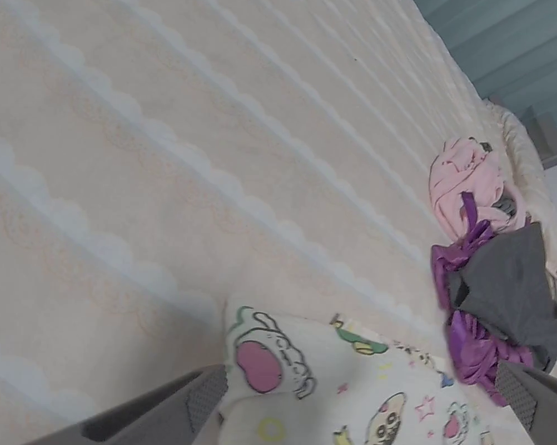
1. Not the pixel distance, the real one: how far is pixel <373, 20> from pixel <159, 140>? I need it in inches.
20 inches
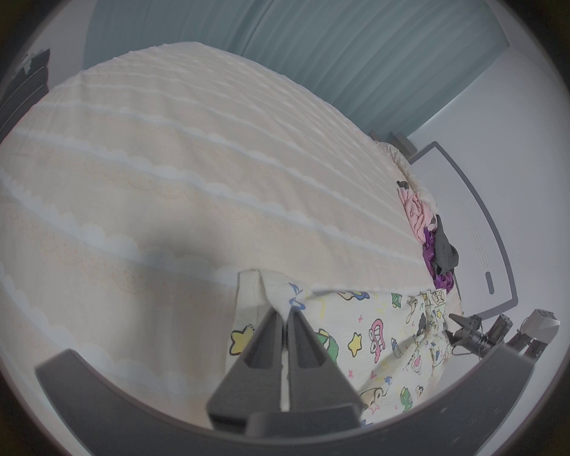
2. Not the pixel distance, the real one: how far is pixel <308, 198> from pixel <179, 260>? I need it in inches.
6 inches
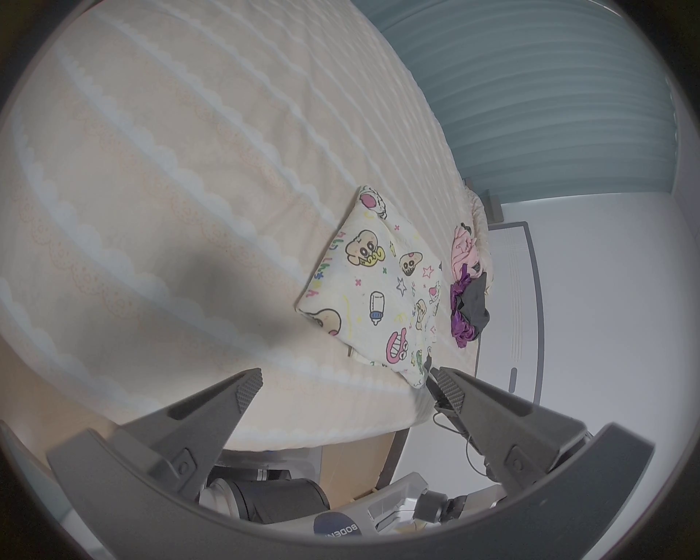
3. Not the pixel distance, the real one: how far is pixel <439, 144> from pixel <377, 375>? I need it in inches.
39 inches
